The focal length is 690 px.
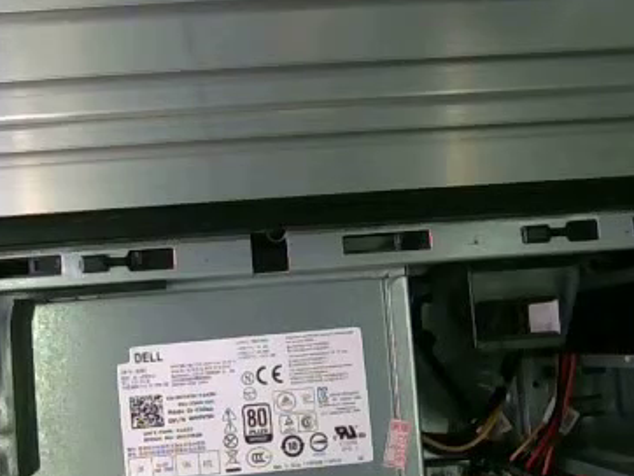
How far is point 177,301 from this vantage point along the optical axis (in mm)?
212

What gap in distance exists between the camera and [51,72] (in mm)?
378

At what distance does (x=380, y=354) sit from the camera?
0.220 m

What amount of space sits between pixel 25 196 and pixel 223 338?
0.677ft

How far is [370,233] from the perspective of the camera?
21.7 centimetres

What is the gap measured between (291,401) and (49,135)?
0.777 ft

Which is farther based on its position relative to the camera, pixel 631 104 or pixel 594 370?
pixel 631 104

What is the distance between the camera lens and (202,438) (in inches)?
8.13

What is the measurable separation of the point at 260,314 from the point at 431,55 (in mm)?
250

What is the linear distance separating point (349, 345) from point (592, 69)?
0.287 metres

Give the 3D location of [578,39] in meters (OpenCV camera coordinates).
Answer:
(0.147, -0.112, 0.432)

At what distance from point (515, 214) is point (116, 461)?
0.144 metres

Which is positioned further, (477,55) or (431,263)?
(477,55)

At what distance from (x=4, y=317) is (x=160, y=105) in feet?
0.703

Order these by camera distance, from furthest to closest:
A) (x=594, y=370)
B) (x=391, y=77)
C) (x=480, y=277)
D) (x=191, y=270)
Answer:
(x=391, y=77), (x=594, y=370), (x=480, y=277), (x=191, y=270)

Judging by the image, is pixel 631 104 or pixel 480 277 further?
pixel 631 104

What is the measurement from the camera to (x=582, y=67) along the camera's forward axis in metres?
0.429

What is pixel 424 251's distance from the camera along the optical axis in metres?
0.219

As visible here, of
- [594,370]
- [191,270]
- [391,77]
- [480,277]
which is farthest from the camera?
[391,77]

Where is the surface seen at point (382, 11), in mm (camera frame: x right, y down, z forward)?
(35, -127, 415)

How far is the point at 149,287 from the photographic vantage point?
20.9cm

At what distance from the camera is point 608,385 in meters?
0.384

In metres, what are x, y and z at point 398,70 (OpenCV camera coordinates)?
(0.044, -0.093, 0.411)
